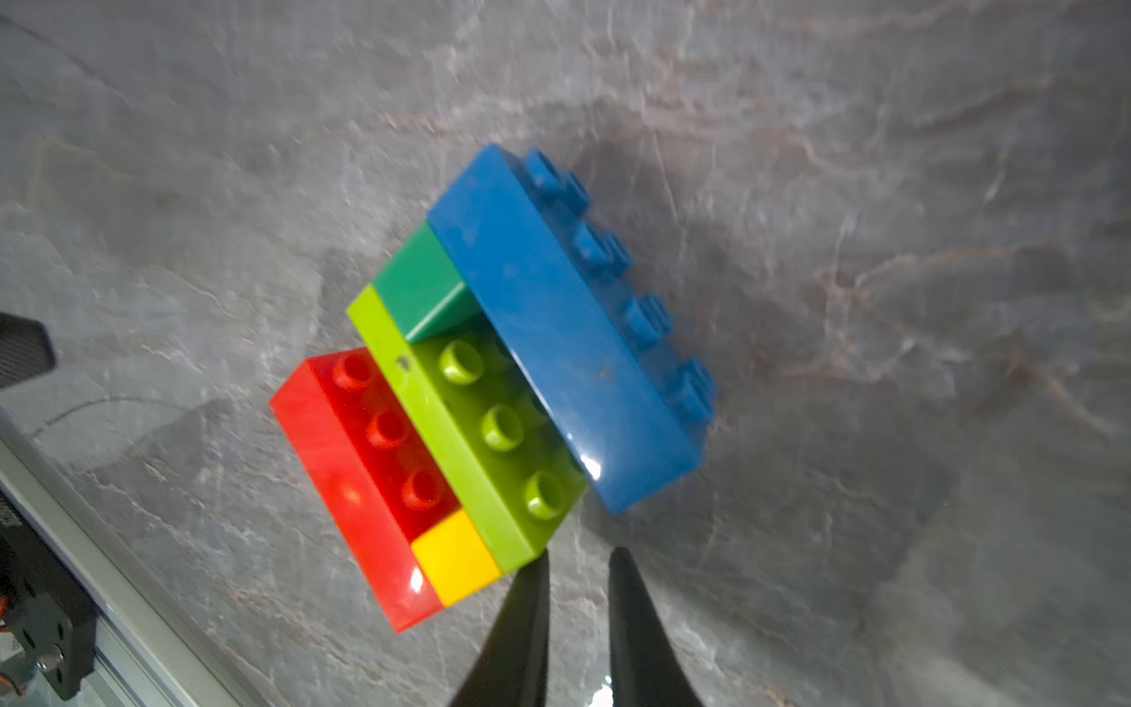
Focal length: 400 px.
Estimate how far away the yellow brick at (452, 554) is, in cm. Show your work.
True size ≈ 1.5 cm
Edge pixels: (435, 525), (474, 592)
Size in pixels = √((474 − 435)² + (592 − 525)²) = 78 px
Distance from the camera = focal length × true size ÷ size in pixels = 400 × 1.5 ÷ 78 = 7.7 cm
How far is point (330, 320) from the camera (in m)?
0.13
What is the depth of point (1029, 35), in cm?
6.7
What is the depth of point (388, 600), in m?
0.09
